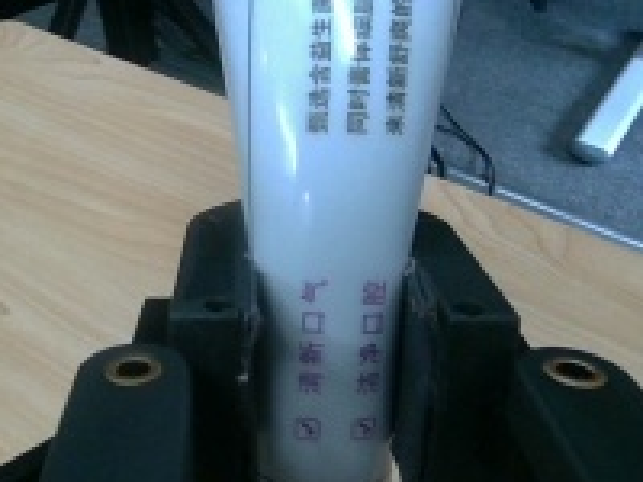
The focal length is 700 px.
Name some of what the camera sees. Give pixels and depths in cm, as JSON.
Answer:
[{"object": "tube", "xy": [342, 40], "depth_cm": 7.2}]

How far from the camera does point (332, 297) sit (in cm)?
8.3

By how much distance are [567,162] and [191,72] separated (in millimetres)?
775

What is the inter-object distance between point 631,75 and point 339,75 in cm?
149.2

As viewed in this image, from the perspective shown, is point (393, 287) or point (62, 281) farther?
point (62, 281)

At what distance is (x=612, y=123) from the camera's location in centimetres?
130.7

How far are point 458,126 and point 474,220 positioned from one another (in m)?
1.017

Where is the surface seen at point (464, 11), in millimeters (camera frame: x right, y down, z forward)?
(327, -535, 1660)

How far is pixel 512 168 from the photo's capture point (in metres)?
1.280

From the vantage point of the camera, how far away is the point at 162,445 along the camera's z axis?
61 millimetres

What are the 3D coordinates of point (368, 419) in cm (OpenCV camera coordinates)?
(0.6, 2.3, 9.0)

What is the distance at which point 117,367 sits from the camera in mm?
71

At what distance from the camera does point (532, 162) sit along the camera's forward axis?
1.288 m

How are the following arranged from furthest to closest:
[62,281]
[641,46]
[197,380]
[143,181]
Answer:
[641,46]
[143,181]
[62,281]
[197,380]

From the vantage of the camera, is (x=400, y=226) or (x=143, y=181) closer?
(x=400, y=226)

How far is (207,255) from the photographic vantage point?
0.087 meters

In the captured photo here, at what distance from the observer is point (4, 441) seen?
28.2 cm

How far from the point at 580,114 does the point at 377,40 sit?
1.414 meters
